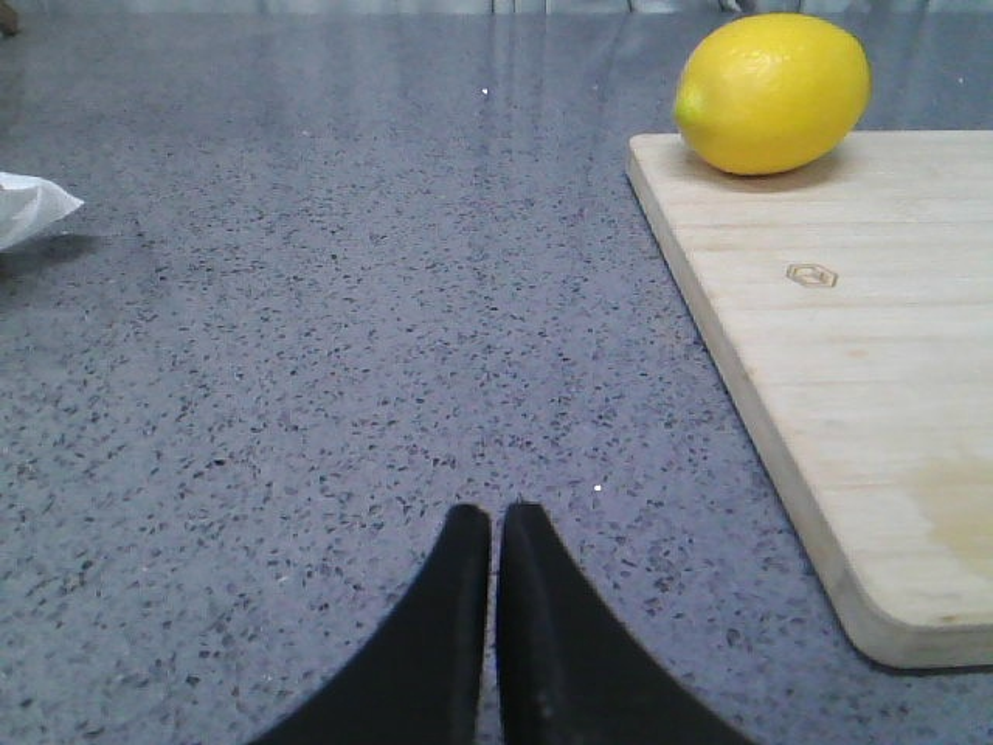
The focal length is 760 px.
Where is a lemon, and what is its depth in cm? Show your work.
Position in the image: (773, 89)
Opposite edges: (675, 101), (870, 85)
Apparent size = sqrt((870 - 675)**2 + (101 - 85)**2) = 196 px
Real size ~ 7.8 cm
Distance = focal length * real size / apparent size = 760 * 7.8 / 196 = 30.2 cm
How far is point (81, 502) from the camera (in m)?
0.207
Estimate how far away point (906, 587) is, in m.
0.163
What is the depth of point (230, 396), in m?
0.243
